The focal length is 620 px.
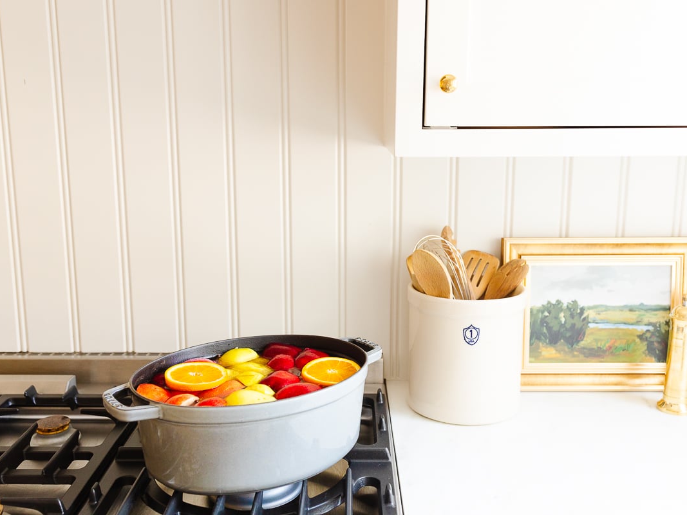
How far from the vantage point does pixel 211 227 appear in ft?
3.62

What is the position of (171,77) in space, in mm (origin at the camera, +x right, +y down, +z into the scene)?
(-294, -308, 1051)

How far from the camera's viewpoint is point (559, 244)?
42.7 inches

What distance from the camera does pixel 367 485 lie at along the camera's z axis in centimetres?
80

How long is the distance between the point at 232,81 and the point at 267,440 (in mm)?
625

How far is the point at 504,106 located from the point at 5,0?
0.85 meters

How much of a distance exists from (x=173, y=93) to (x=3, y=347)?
1.89ft

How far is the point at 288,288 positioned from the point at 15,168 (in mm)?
531

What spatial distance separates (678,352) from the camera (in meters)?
1.03

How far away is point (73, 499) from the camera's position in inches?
29.0

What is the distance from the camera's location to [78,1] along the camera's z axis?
1.03 m

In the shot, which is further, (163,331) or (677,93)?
(163,331)

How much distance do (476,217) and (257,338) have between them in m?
0.45

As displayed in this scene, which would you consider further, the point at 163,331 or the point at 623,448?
the point at 163,331

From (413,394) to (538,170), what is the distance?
0.44 metres

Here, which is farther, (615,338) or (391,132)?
(615,338)

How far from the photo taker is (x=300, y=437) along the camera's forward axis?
2.36 ft

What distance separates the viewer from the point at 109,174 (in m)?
1.09

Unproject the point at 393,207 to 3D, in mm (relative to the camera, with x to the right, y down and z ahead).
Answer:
(89, -88, 1097)

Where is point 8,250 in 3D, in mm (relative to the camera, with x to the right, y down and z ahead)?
(-613, -12, 1119)

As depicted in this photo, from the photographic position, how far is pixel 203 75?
1049mm
